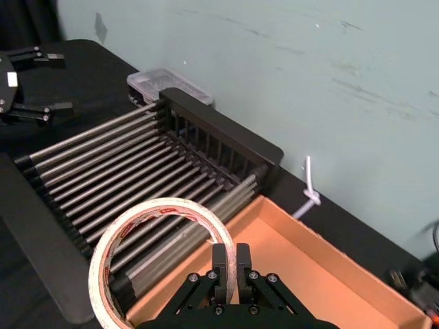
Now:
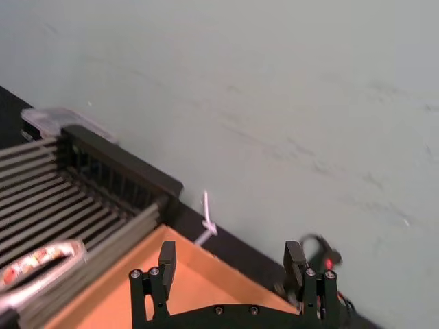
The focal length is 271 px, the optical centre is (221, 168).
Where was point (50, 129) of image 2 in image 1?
[151, 93]
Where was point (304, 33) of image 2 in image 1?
out of view
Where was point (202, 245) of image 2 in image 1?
[302, 217]
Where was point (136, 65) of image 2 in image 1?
[230, 13]
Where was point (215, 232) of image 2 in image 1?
[317, 202]
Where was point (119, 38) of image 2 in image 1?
out of view
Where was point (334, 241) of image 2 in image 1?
out of view
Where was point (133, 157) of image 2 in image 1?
[229, 121]
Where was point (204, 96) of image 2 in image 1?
[310, 43]
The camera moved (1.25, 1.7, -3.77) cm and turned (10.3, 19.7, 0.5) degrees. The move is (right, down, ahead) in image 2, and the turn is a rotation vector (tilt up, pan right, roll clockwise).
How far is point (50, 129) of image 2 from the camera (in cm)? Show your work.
Same point in image 1: (151, 93)
Lens distortion: small
Without the rotation = (151, 93) rotated by (-10.3, -19.7, -0.5) degrees = (41, 137)
Disparity in x = 41 - 50 = -9 px, too small to triangulate
Estimated depth ~ 45.9 cm
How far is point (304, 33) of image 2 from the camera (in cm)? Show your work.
Same point in image 1: out of view, so can't triangulate
Estimated depth ~ 31.5 cm
